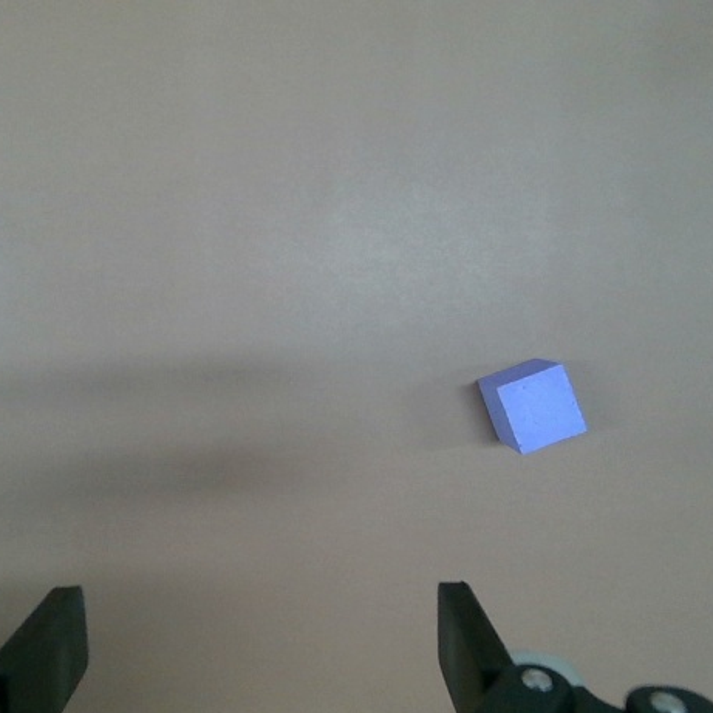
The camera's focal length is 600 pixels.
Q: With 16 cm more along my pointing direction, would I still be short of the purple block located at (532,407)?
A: Yes.
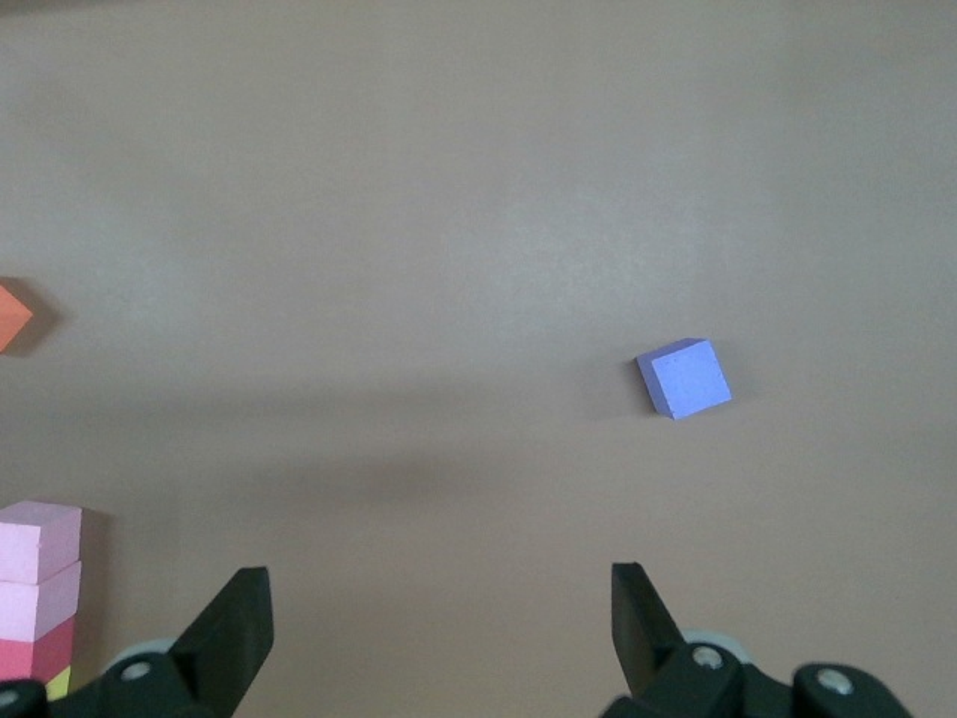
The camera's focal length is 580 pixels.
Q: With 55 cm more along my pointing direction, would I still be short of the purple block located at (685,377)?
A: No.
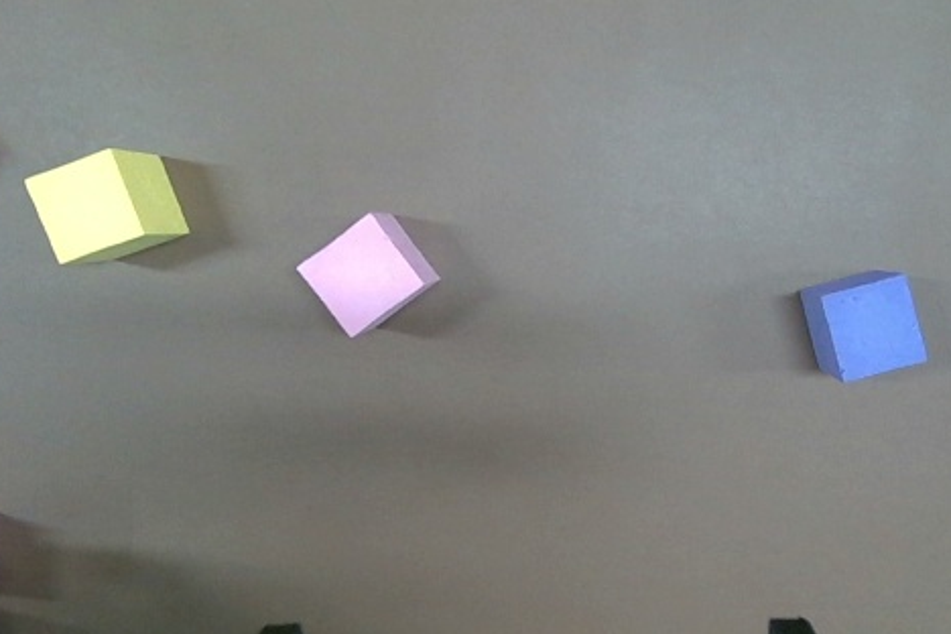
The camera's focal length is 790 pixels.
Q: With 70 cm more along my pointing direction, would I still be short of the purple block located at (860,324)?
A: No.
